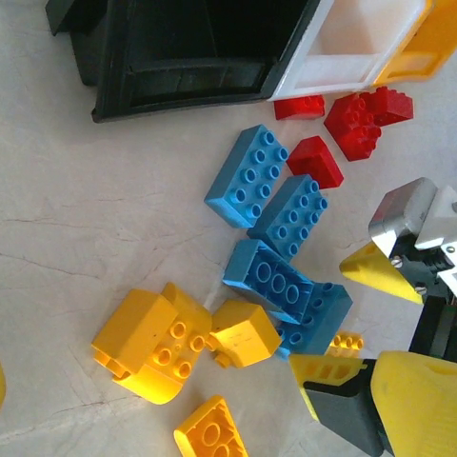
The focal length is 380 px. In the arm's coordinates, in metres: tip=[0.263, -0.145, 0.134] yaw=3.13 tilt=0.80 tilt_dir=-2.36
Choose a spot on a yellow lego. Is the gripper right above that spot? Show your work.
Yellow lego: pixel (244, 338)
Where the gripper would land: (50, 316)
Error right in the picture ≈ 0.107 m
Error up in the picture ≈ -0.020 m
Picture right, in the arm's axes = (cos(yaw), sin(yaw)) = (cos(3.13), sin(3.13)) = (-1.000, 0.012)
Picture up, in the arm's axes = (-sin(yaw), cos(yaw)) = (-0.012, -1.000)
Move = error right * picture right + error up * picture up = 0.107 * (-1.000, 0.012) + (-0.020) * (-0.012, -1.000) = (-0.107, 0.021) m
Target = tip + move = (0.263, -0.145) + (-0.107, 0.021) = (0.156, -0.124) m
Distance to move = sqrt((-0.107)^2 + 0.021^2) = 0.109 m
Lined up (within 0.02 m)? 0.109 >= 0.02, so no
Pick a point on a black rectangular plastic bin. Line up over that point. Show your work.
Black rectangular plastic bin: pixel (202, 48)
Where the gripper would land: (50, 316)
Error right in the picture ≈ 0.091 m
Error up in the picture ≈ 0.166 m
Picture right, in the arm's axes = (cos(yaw), sin(yaw)) = (cos(3.13), sin(3.13)) = (-1.000, 0.012)
Picture up, in the arm's axes = (-sin(yaw), cos(yaw)) = (-0.012, -1.000)
Move = error right * picture right + error up * picture up = 0.091 * (-1.000, 0.012) + 0.166 * (-0.012, -1.000) = (-0.093, -0.165) m
Target = tip + move = (0.263, -0.145) + (-0.093, -0.165) = (0.170, -0.310) m
Distance to move = sqrt((-0.093)^2 + (-0.165)^2) = 0.189 m
Lined up to begin with (within 0.02 m)? 0.189 >= 0.02, so no
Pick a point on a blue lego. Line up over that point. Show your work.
Blue lego: pixel (242, 188)
Where the gripper would land: (50, 316)
Error right in the picture ≈ 0.110 m
Error up in the picture ≈ 0.072 m
Picture right, in the arm's axes = (cos(yaw), sin(yaw)) = (cos(3.13), sin(3.13)) = (-1.000, 0.012)
Picture up, in the arm's axes = (-sin(yaw), cos(yaw)) = (-0.012, -1.000)
Move = error right * picture right + error up * picture up = 0.110 * (-1.000, 0.012) + 0.072 * (-0.012, -1.000) = (-0.111, -0.071) m
Target = tip + move = (0.263, -0.145) + (-0.111, -0.071) = (0.152, -0.216) m
Distance to move = sqrt((-0.111)^2 + (-0.071)^2) = 0.132 m
Lined up to begin with (within 0.02 m)? 0.132 >= 0.02, so no
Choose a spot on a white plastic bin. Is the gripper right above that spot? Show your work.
White plastic bin: pixel (352, 38)
Where the gripper would land: (50, 316)
Error right in the picture ≈ 0.220 m
Error up in the picture ≈ 0.203 m
Picture right, in the arm's axes = (cos(yaw), sin(yaw)) = (cos(3.13), sin(3.13)) = (-1.000, 0.012)
Picture up, in the arm's axes = (-sin(yaw), cos(yaw)) = (-0.012, -1.000)
Move = error right * picture right + error up * picture up = 0.220 * (-1.000, 0.012) + 0.203 * (-0.012, -1.000) = (-0.222, -0.200) m
Target = tip + move = (0.263, -0.145) + (-0.222, -0.200) = (0.041, -0.345) m
Distance to move = sqrt((-0.222)^2 + (-0.200)^2) = 0.299 m
Lined up (within 0.02 m)? 0.299 >= 0.02, so no
